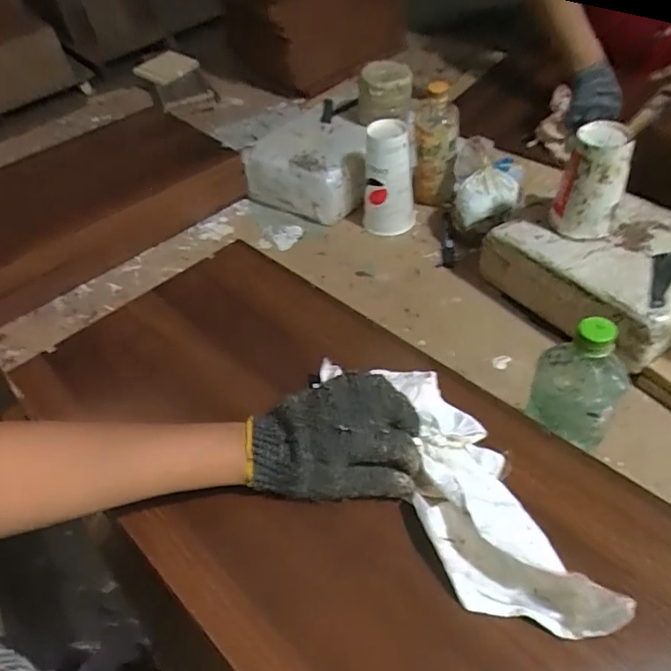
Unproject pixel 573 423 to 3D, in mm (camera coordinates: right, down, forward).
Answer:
(223, 82, 495)

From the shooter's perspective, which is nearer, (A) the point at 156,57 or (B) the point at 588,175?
(B) the point at 588,175

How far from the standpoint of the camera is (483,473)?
1.451ft

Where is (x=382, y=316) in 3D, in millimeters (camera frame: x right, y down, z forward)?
(65, -26, 735)

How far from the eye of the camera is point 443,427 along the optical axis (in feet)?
1.539

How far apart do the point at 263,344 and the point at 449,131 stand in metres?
0.433

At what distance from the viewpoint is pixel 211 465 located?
1.349ft

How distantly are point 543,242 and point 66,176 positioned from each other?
72.2 centimetres

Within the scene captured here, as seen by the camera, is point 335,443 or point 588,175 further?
point 588,175

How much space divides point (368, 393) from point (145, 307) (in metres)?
0.328

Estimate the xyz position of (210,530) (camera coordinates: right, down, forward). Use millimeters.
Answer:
(-102, 160, 433)

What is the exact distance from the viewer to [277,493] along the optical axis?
1.442 feet

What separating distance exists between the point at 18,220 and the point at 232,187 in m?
0.414

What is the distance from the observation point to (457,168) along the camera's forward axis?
0.805m

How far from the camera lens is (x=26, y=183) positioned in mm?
894

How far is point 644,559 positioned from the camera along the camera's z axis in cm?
39.8

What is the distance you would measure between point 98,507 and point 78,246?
1.690 feet

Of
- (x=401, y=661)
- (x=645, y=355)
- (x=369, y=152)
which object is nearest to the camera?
(x=401, y=661)

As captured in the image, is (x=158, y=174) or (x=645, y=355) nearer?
(x=645, y=355)

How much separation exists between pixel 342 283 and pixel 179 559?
1.529 ft

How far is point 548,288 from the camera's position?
66.5 centimetres

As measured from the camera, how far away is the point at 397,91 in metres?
0.795

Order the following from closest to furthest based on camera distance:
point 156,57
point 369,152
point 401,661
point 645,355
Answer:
point 401,661 < point 645,355 < point 369,152 < point 156,57
